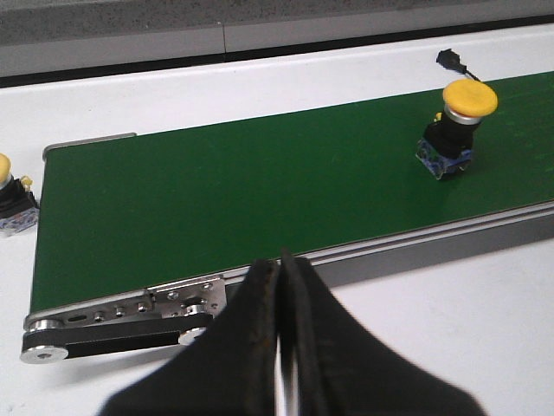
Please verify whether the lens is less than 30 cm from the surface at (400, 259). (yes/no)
No
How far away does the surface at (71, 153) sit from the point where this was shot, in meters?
0.368
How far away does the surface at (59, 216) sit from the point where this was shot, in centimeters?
32.9
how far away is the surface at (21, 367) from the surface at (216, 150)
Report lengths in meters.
0.226
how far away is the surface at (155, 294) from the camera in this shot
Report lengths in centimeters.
29.6
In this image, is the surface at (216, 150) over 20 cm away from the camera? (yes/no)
Yes
